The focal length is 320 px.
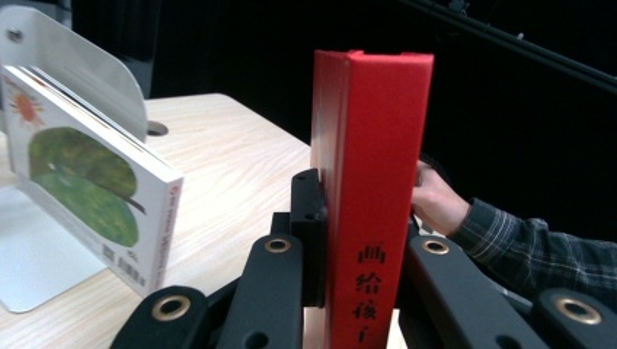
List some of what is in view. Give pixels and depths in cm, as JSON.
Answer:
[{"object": "red book", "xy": [374, 181], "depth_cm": 5.7}, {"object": "metal bookend", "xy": [80, 66], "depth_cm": 24.1}, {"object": "white book", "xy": [88, 181], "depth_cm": 24.1}]

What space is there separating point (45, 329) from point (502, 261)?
0.470 meters

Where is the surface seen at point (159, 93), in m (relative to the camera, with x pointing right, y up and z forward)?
(-0.725, 0.394, 1.529)

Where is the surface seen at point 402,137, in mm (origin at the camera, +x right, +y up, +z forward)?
(16, 6, 55)

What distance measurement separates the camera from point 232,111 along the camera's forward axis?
64.9 centimetres

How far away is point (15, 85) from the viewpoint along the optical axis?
0.244 meters

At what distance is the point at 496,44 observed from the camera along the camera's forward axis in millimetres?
1054

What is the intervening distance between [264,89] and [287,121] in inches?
8.19

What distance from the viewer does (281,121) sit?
61.80 inches

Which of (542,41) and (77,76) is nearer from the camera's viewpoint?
(77,76)

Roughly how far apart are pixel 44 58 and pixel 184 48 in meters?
1.401

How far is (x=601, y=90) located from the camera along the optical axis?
93.5 cm

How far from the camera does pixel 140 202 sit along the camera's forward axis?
220 mm

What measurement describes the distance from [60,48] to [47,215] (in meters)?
0.155

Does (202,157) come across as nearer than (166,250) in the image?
No

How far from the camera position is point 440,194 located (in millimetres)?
416

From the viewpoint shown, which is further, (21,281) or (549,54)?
(549,54)

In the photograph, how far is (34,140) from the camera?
258 mm
